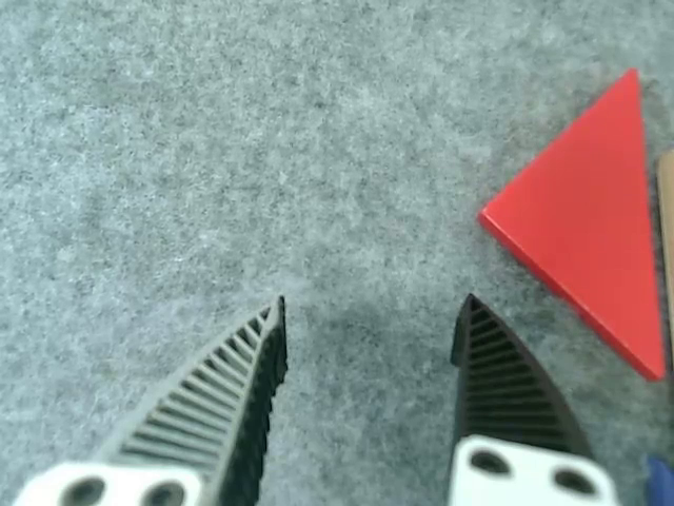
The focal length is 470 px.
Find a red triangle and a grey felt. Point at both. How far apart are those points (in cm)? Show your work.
Red triangle: at (572, 218), depth ≈ 14.6 cm
Grey felt: at (212, 157), depth ≈ 16.5 cm
Difference in the image plane ≈ 11.7 cm
Depth difference = 16.5 - 14.6 = 1.9 cm
Distance = √(difference in the image plane² + depth difference²) = √(11.7² + 1.9²) = 11.9 cm
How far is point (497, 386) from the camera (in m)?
0.094
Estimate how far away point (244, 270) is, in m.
0.156
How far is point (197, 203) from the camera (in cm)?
16.2
